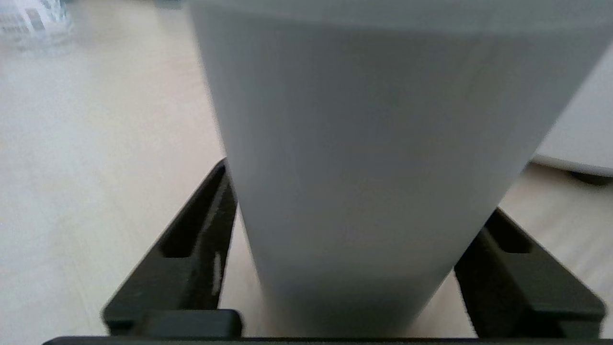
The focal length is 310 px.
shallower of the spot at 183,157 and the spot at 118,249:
the spot at 118,249
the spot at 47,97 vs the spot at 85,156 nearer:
the spot at 85,156
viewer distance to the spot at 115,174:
22 cm
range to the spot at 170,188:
22 cm
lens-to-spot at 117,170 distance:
23 cm
